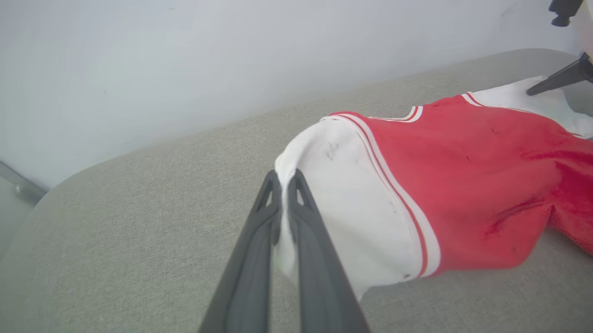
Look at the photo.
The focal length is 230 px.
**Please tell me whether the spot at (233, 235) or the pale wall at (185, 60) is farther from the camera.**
The pale wall at (185, 60)

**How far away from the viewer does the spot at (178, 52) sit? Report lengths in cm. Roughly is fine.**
47 cm

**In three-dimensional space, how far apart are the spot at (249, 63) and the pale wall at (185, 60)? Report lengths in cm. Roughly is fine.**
14 cm

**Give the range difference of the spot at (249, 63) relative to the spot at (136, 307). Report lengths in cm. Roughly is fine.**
32 cm

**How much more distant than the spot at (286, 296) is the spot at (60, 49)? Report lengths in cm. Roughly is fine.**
21 cm

